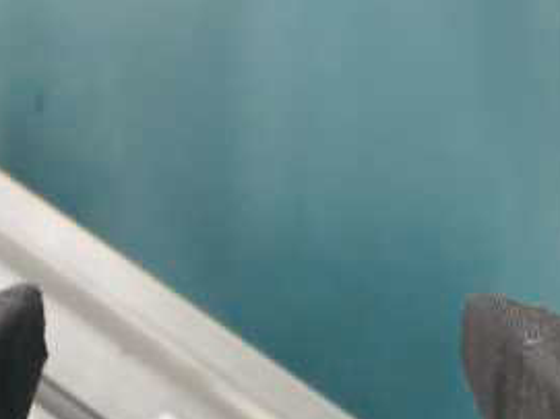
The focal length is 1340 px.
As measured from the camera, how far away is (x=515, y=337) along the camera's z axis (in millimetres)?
140

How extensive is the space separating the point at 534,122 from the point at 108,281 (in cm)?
13.0

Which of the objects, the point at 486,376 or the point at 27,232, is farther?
the point at 27,232

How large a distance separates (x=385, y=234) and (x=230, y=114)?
4.9 cm

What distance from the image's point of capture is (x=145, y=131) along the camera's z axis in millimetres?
333

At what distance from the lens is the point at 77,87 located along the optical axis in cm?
33.3

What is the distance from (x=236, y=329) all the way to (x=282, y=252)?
0.023 metres

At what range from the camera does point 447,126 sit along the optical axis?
35.1 cm

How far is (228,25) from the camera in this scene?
0.348 metres

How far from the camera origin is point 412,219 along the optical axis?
0.339 metres

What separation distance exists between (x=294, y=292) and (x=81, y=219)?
5.4 centimetres

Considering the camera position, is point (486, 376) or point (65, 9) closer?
point (486, 376)

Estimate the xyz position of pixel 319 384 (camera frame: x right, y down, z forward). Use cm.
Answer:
(0.9, 4.2, 31.7)

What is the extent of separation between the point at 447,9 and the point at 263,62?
2.15 inches

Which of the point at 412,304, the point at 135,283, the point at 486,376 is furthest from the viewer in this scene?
the point at 412,304

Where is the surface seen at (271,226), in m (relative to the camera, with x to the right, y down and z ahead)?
(-0.002, 0.004, 0.330)

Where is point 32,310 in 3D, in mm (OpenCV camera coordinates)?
(-28, 11, 151)

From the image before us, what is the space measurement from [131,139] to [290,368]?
2.71 inches

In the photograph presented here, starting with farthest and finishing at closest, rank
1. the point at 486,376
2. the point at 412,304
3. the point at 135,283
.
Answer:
1. the point at 412,304
2. the point at 135,283
3. the point at 486,376

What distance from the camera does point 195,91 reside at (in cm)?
33.9

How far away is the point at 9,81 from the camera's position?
1.084 ft

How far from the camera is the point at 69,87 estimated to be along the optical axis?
33.3cm

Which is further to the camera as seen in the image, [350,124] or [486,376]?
[350,124]
